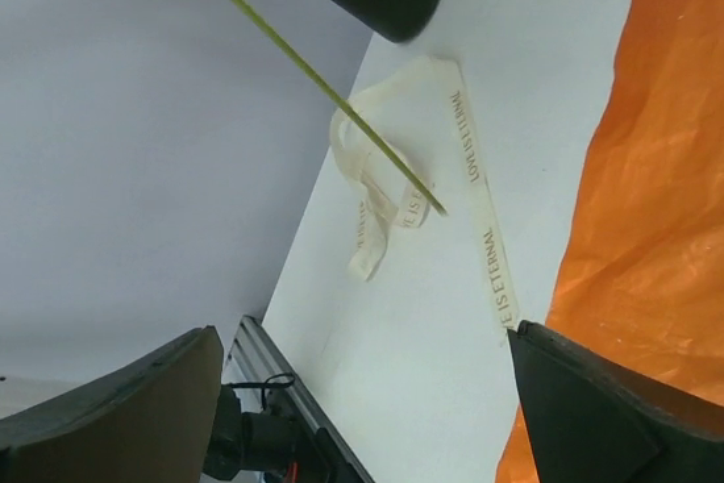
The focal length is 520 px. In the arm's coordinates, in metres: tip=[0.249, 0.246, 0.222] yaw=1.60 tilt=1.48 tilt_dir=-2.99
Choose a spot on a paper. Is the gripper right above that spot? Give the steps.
Paper: at (685, 216)
Spot straight below the gripper: (711, 432)
Gap right in the picture ≈ 0.026 m (measured parallel to the ground, though from here the point appears left of the landing spot)
Gap up in the picture ≈ 0.115 m
Picture right, in the arm's axes = (cos(yaw), sin(yaw)) = (cos(1.60), sin(1.60)) = (-0.029, 1.000)
Picture up, in the arm's axes = (-sin(yaw), cos(yaw)) = (-1.000, -0.029)
Move = gap right × picture right + gap up × picture up = 0.026 × (-0.029, 1.000) + 0.115 × (-1.000, -0.029) = (-0.116, 0.023) m
Target = tip + move = (0.249, 0.246) + (-0.116, 0.023) = (0.133, 0.269) m
Length of the move = √((-0.116)² + 0.023²) = 0.118 m
Lined up (within 0.02 m)? 0.118 ≥ 0.02, so no
